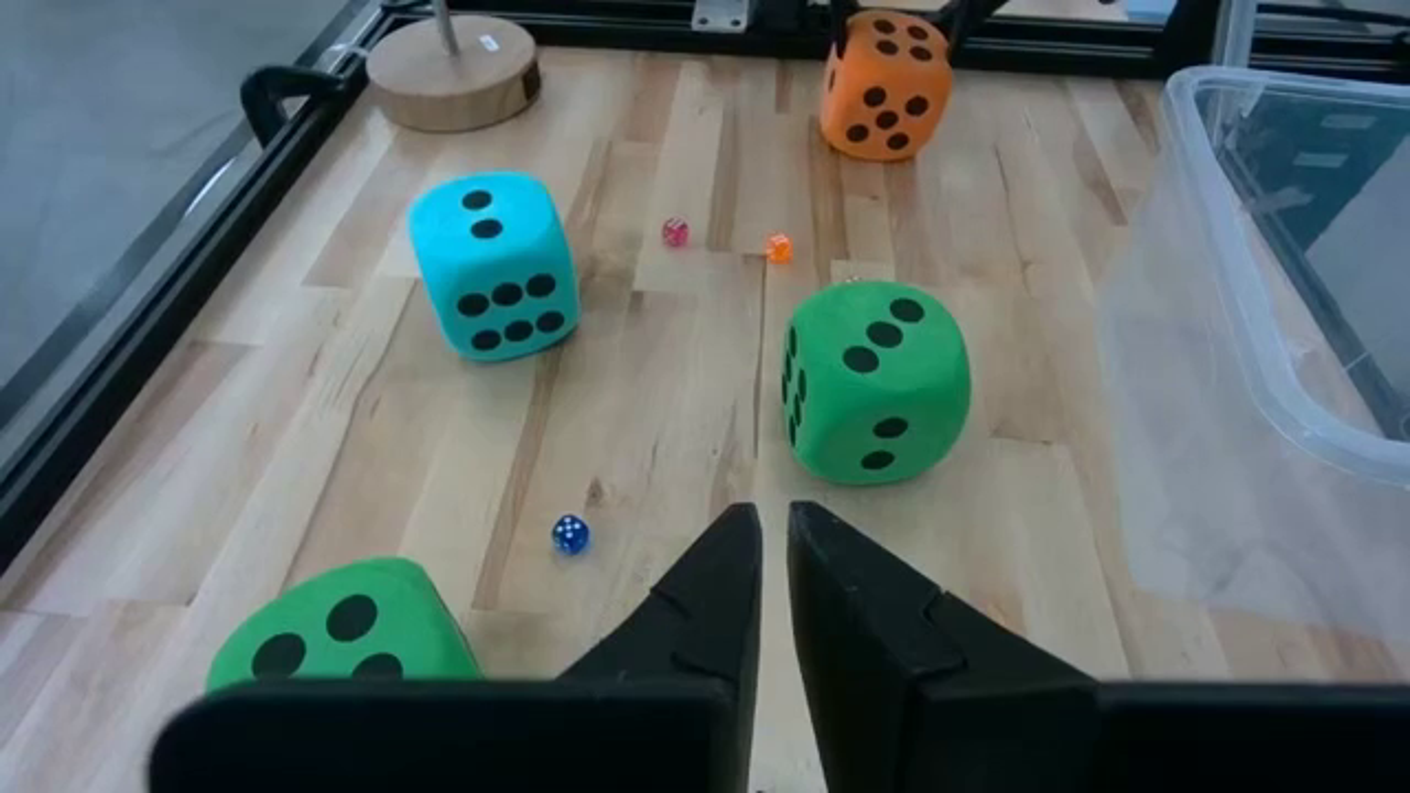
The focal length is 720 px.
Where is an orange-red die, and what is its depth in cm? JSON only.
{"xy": [888, 78], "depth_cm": 51.1}
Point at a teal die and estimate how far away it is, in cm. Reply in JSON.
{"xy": [487, 230], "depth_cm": 38.7}
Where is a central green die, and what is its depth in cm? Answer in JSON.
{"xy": [873, 342], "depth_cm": 33.8}
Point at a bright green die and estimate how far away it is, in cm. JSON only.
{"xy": [360, 624], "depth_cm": 24.9}
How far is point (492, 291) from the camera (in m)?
0.384
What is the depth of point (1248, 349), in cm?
25.3
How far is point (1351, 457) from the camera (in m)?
0.221
